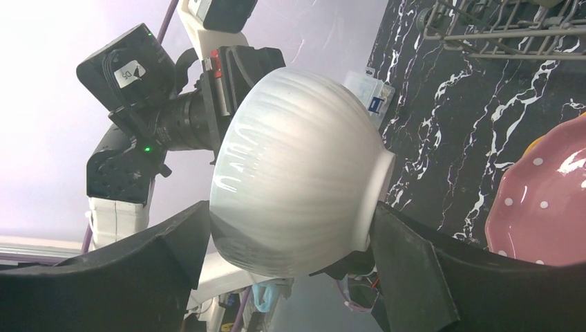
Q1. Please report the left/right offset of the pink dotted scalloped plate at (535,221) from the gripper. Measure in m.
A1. right by 0.207 m

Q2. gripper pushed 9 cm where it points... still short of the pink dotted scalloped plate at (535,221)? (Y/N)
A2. N

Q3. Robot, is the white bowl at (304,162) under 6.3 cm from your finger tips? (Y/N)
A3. Y

